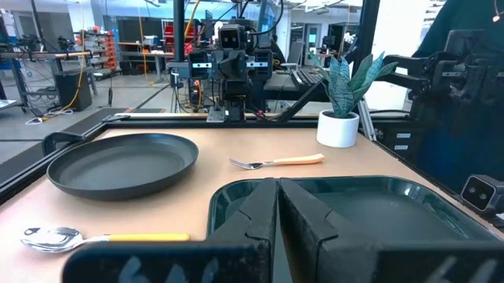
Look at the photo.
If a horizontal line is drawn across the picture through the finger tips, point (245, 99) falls above it.
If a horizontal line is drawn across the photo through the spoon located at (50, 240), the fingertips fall above it.
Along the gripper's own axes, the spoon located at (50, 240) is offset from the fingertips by 0.303 meters to the left, 0.196 meters down and 0.194 meters forward.
